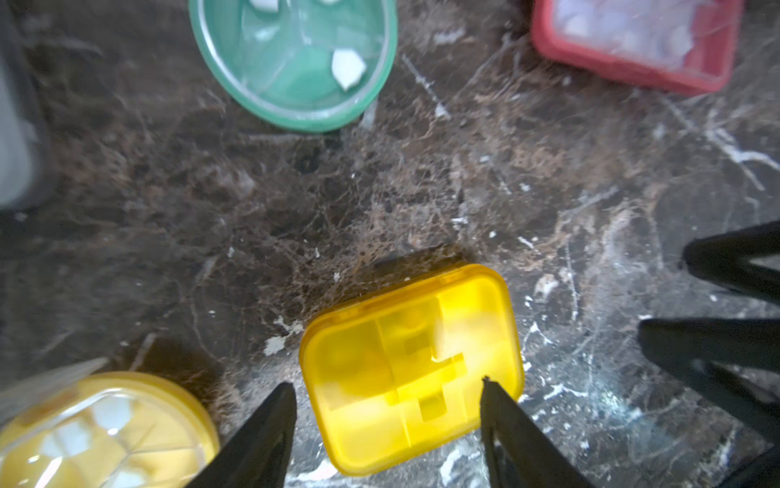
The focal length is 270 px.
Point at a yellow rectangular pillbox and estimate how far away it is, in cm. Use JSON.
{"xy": [411, 367], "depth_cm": 12.1}
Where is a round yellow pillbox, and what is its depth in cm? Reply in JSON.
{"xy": [106, 432], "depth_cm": 11.1}
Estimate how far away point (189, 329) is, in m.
0.119
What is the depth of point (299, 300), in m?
0.127
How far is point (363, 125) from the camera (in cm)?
12.6
